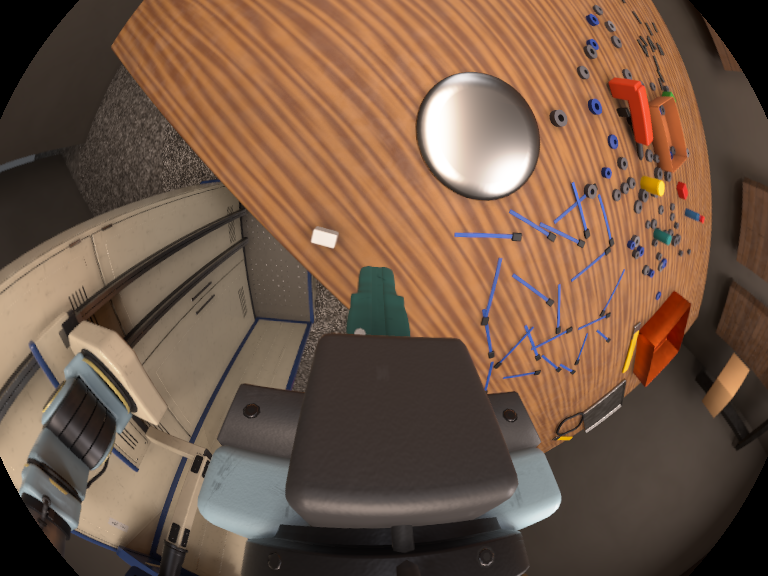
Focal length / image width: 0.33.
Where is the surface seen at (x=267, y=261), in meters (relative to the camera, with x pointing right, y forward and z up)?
(-0.568, 1.139, 0.129)

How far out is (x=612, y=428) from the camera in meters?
1.50

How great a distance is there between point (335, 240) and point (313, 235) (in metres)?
0.04

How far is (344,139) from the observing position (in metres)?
0.42

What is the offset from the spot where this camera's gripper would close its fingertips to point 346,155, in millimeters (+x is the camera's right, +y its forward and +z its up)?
(-66, 268, 248)

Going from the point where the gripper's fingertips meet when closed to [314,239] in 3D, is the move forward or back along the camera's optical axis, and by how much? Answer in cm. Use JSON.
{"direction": "forward", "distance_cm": 31.5}

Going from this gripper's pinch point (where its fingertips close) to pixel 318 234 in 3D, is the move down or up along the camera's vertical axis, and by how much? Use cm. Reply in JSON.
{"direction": "up", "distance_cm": 9.9}

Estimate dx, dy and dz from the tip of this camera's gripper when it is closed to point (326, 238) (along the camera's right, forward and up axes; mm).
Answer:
(-108, 315, 91)

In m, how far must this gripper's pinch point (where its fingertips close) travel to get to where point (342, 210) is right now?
0.36

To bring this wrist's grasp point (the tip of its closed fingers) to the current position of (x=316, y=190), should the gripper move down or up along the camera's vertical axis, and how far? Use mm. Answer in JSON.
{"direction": "up", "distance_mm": 187}

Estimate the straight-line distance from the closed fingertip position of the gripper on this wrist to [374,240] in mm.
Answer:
364

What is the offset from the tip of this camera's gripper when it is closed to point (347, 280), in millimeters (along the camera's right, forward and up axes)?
(-76, 393, 10)

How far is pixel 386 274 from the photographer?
0.502 feet

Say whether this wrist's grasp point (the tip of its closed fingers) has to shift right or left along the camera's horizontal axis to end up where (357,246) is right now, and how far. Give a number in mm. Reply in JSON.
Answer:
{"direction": "left", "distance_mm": 50}

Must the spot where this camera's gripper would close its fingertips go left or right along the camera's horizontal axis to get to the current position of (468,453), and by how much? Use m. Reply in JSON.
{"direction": "right", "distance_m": 0.017}

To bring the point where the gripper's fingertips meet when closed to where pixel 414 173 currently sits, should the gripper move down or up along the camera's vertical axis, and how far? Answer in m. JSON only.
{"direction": "up", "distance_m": 0.217}

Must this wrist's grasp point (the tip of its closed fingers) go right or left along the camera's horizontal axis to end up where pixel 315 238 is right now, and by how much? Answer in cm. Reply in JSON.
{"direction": "left", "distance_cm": 13.0}

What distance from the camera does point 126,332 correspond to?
1.267 ft

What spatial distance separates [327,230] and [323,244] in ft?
0.10
